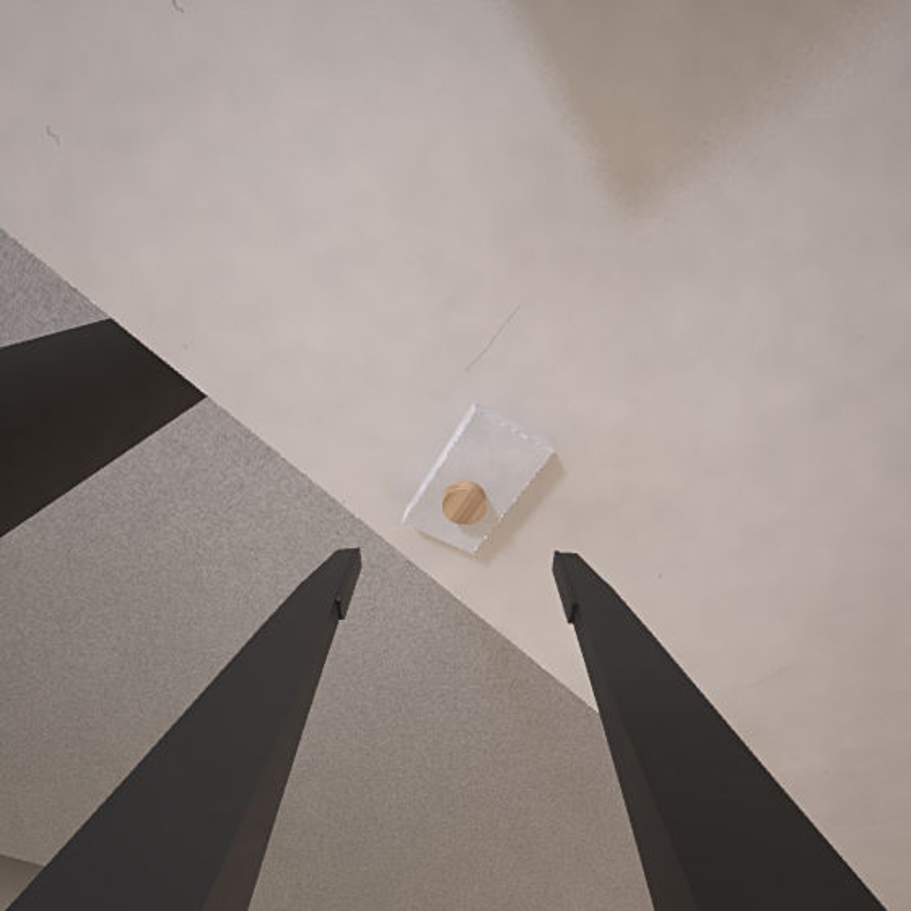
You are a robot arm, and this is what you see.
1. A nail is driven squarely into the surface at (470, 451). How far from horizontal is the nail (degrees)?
90
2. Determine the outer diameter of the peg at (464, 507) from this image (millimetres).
20
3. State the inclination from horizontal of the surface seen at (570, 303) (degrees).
0
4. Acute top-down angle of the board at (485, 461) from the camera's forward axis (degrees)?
28
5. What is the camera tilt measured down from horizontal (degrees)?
60
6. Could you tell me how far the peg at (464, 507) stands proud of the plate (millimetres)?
7
